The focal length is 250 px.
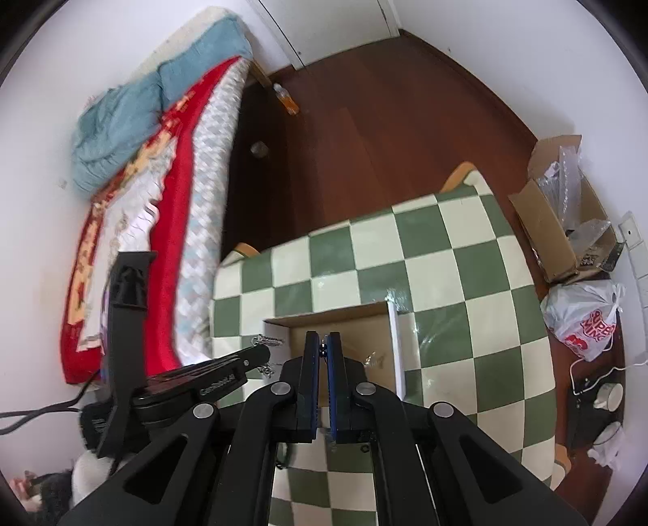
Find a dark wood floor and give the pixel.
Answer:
(365, 134)

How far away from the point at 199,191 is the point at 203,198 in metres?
0.035

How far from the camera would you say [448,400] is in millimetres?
276

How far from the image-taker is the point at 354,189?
0.971 m

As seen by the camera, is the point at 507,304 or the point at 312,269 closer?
the point at 507,304

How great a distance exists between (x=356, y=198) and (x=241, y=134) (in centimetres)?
109.5

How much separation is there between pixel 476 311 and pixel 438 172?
757mm

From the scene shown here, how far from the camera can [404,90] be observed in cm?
104.3

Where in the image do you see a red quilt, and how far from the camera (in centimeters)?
[174,227], 56.8 centimeters

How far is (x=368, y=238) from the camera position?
15.41 inches

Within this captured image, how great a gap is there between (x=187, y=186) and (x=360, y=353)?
64.7cm

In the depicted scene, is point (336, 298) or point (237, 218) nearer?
point (336, 298)

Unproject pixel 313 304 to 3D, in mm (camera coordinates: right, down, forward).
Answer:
(-14, 47, 397)

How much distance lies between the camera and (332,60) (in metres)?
1.425

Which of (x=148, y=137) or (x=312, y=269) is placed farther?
(x=148, y=137)

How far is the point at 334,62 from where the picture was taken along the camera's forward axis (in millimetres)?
1401

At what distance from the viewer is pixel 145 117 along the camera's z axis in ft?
3.544

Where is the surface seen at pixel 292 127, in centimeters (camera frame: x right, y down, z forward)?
(-17.5, -86.1, 126.8)

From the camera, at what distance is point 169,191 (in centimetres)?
63.2
